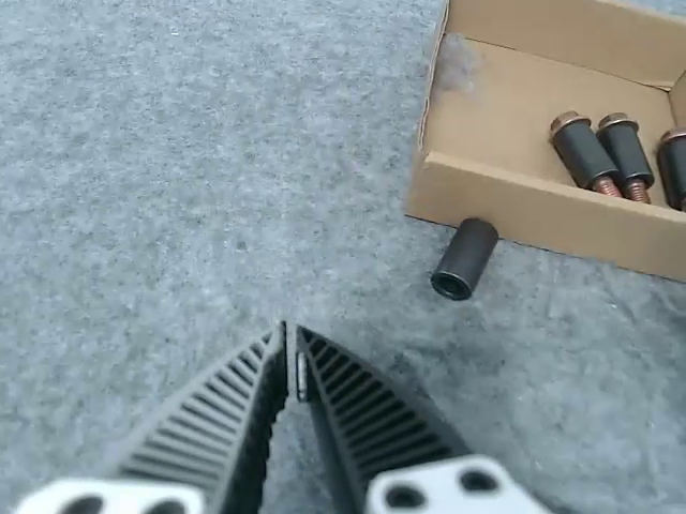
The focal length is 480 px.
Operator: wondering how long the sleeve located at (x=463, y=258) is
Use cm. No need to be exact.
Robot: 4 cm
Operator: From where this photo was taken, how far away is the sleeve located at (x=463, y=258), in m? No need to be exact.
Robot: 0.20 m
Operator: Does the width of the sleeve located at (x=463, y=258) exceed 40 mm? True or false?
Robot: False
